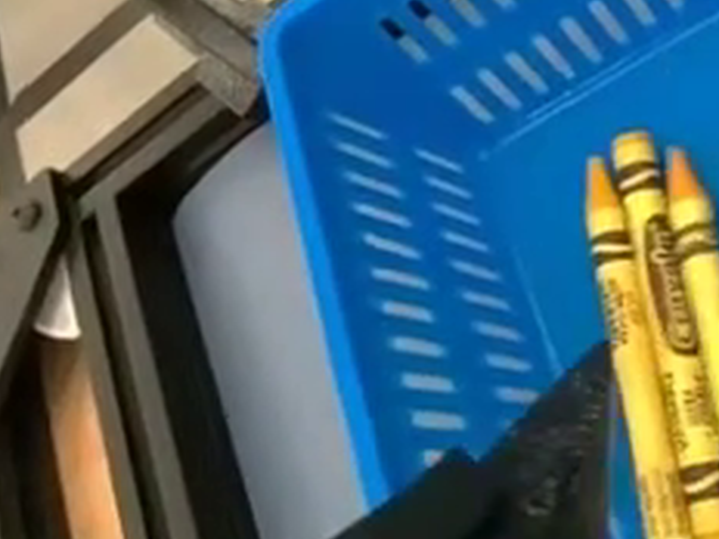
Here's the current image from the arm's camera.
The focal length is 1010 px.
* **shallower of the surface at [701, 360] and the surface at [94, 91]:** The surface at [701, 360]
* **lens-to-surface at [113, 57] distance:** 169 cm
* **sensor-to-surface at [252, 534] distance:** 24 cm
* **the surface at [460, 205] depth from viewpoint:** 22 cm
* **direct distance the surface at [701, 360]–the surface at [460, 205]:** 6 cm
* **the surface at [643, 4] range from camera:** 20 cm
* **lens-to-surface at [342, 453] distance:** 23 cm
* **3D distance between the surface at [94, 91] and the surface at [643, 4]:** 159 cm
